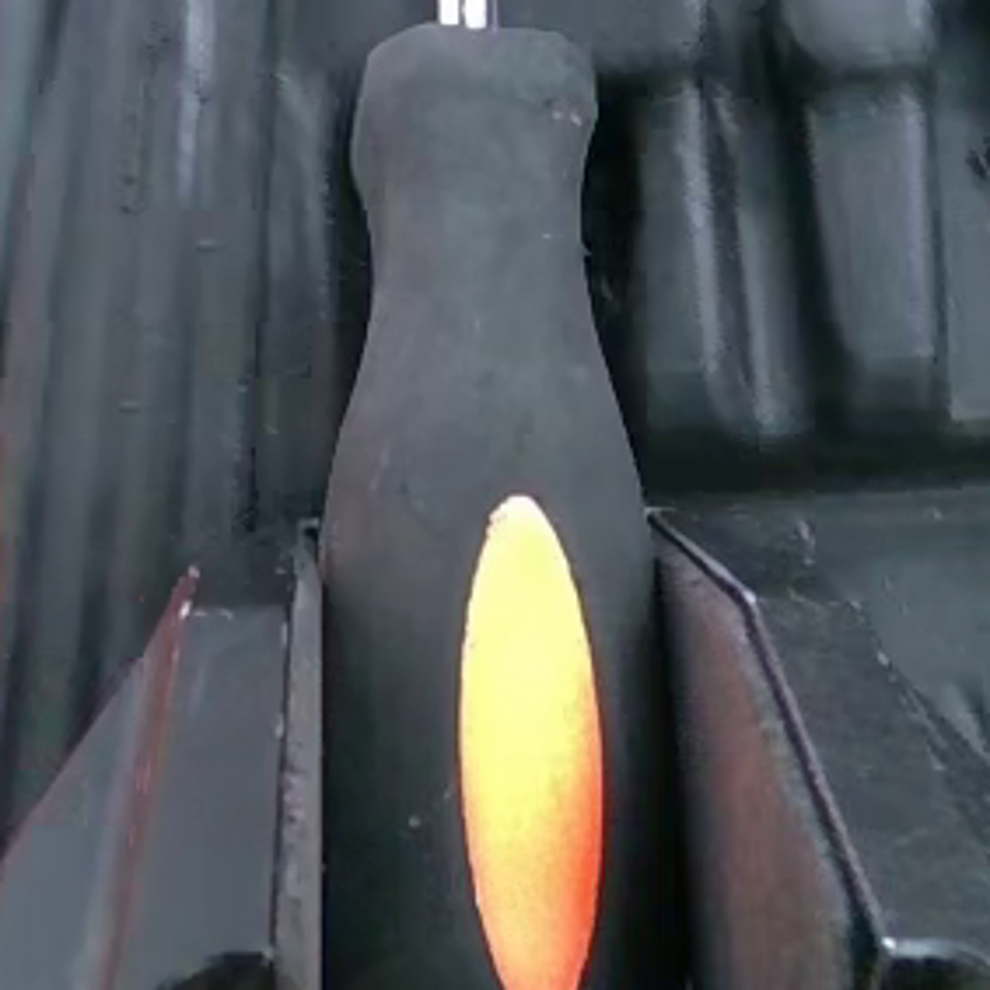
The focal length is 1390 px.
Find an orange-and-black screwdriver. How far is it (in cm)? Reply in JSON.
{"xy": [491, 697], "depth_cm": 7.9}
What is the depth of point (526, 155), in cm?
9.7
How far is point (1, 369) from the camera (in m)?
0.114
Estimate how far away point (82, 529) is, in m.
0.106
